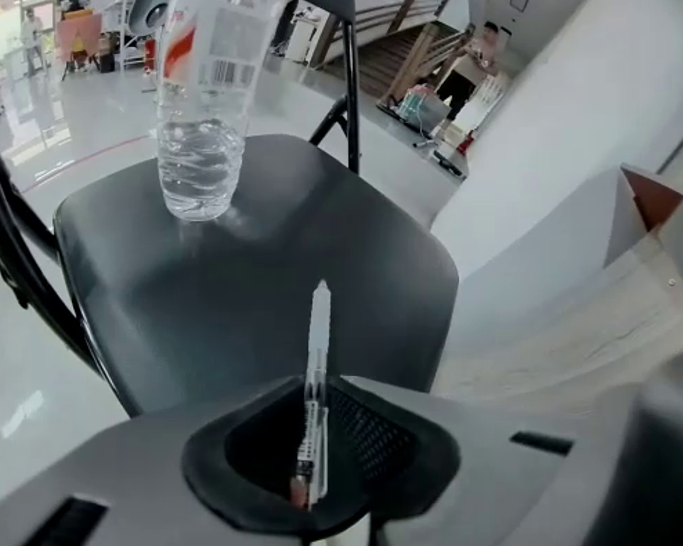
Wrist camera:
Query: What is the depth value of the point at (266, 333)? [cm] Answer in JSON.
Result: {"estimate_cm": 13.3}
Query: What is the depth value of the point at (407, 166)? [cm] Answer in JSON.
Result: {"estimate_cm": 129.2}
Query: What is the depth value of the point at (188, 219)? [cm] Answer in JSON.
Result: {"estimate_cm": 14.7}
Query: What is the depth value of the point at (339, 170)? [cm] Answer in JSON.
Result: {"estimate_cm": 31.7}
Query: What is the depth value of the point at (501, 234)? [cm] Answer in JSON.
Result: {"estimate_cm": 44.1}
Query: What is the depth value of the point at (373, 261)? [cm] Answer in JSON.
Result: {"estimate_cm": 22.3}
Query: Between the point at (407, 166) and the point at (270, 285), how far is it? [cm] Answer in JSON.
Result: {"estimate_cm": 143.3}
